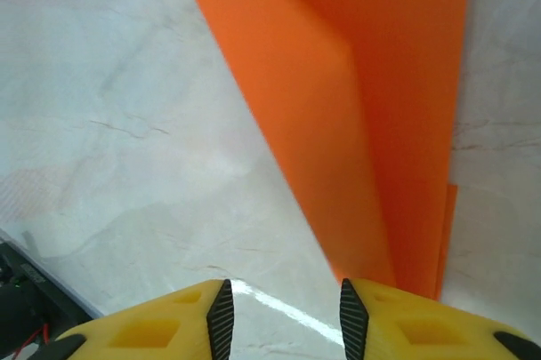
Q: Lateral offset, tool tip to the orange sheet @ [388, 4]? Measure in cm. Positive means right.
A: +2.6
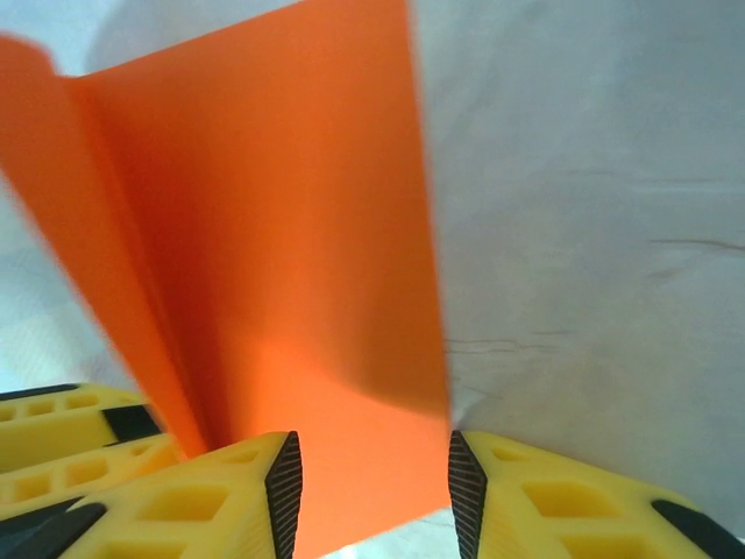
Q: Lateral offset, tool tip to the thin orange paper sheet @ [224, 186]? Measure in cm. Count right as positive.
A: -3.4
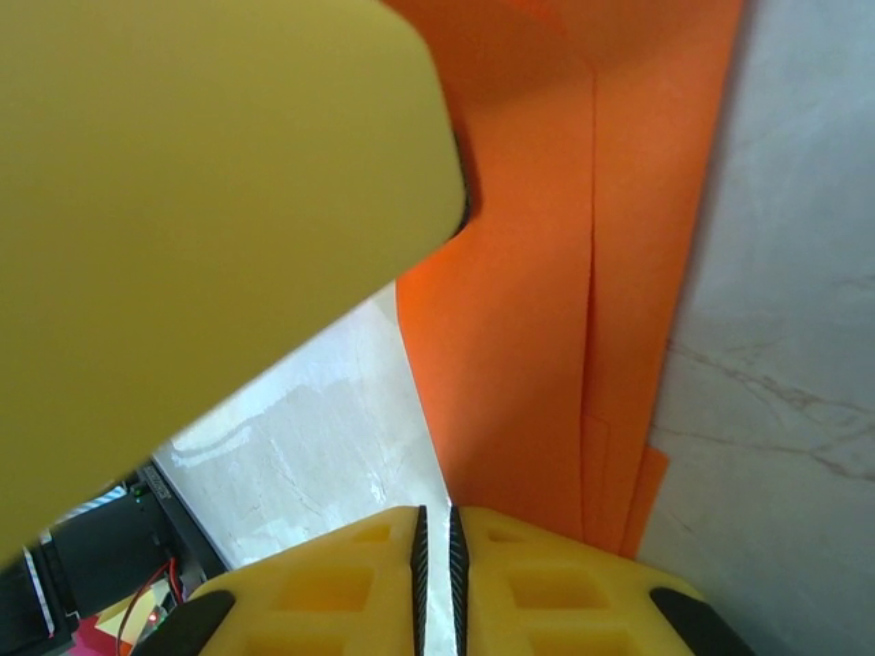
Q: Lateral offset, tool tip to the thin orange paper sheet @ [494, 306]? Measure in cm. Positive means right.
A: +0.7
